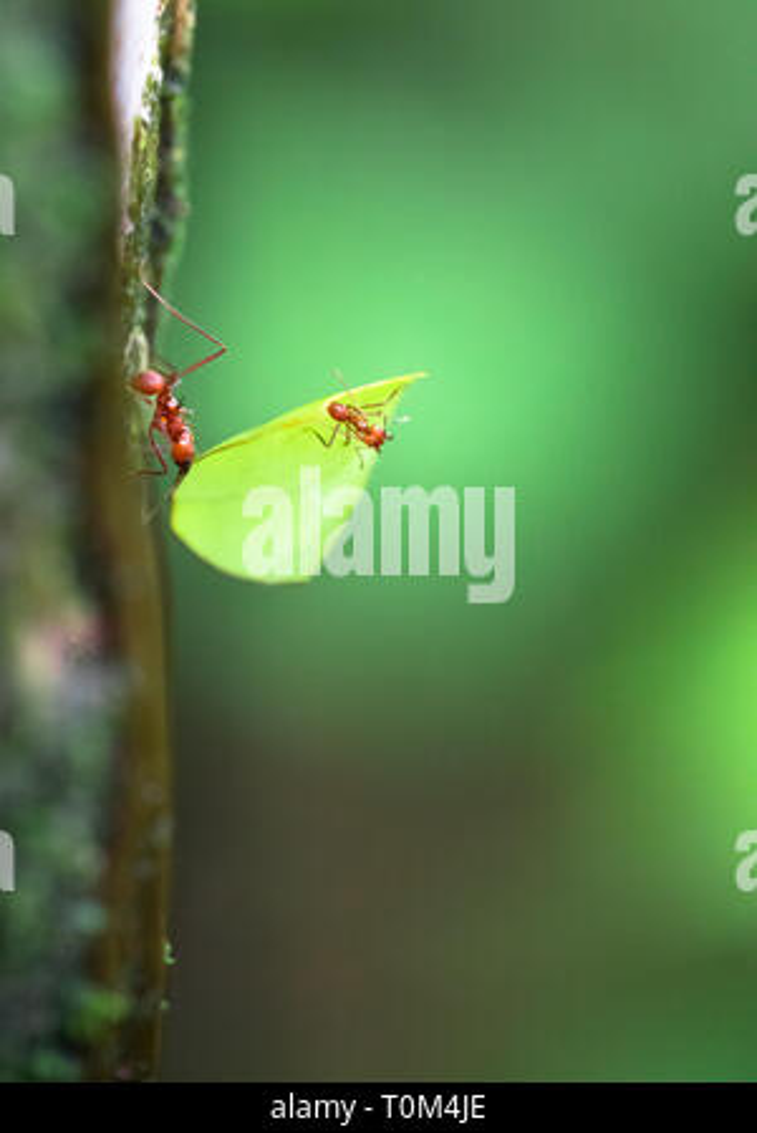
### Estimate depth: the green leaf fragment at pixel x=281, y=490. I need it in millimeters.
107 mm

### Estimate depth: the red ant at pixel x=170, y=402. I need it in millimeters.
119 mm

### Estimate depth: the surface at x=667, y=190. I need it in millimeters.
177 mm

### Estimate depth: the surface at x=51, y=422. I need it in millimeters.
95 mm

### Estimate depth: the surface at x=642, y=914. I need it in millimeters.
176 mm

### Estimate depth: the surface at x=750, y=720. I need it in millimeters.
175 mm

